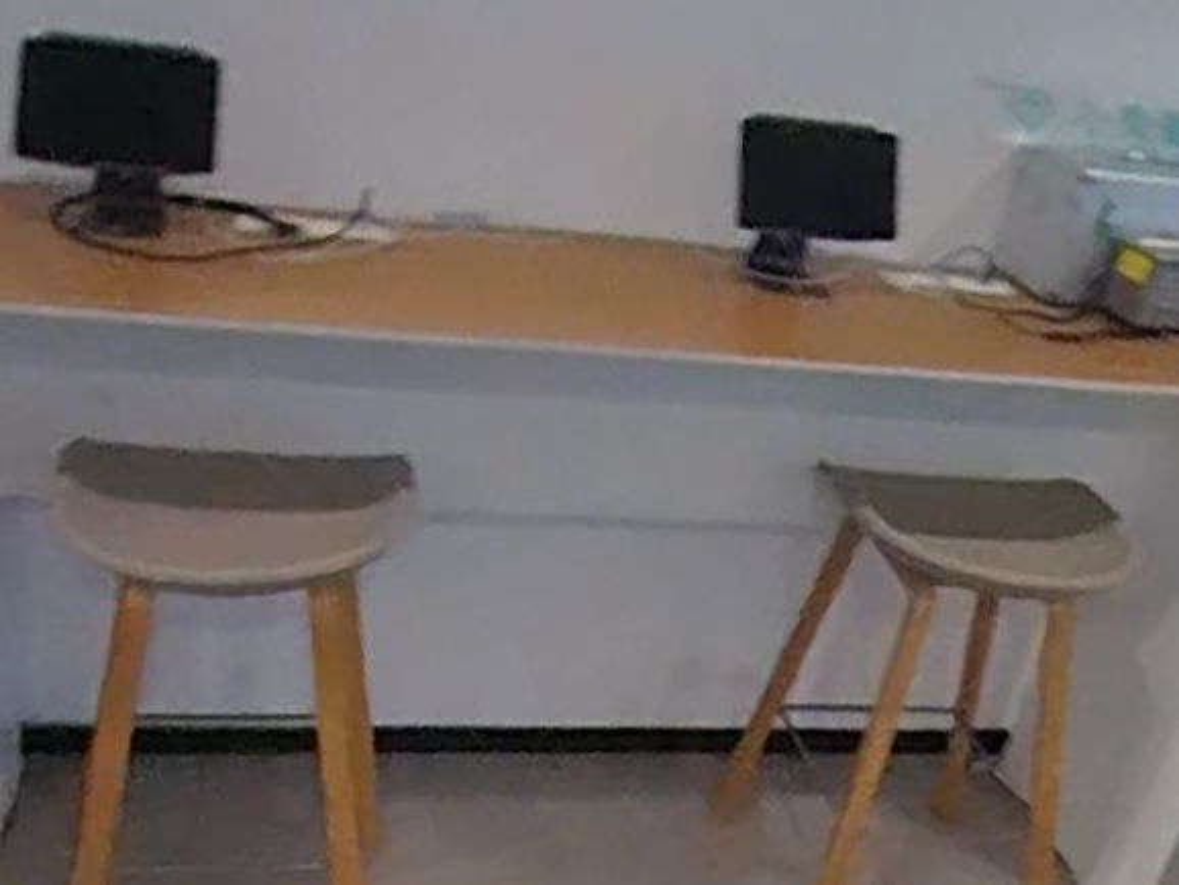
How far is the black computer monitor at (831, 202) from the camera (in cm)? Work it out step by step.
Edge pixels: (817, 119), (817, 294)
Actual span: about 25.3 cm
Span in pixels = 294 - 119 = 175 px
Focal length: about 1250 px
Depth = focal length * actual span / span in pixels = 1250 * 25.3 / 175 = 180.7 cm
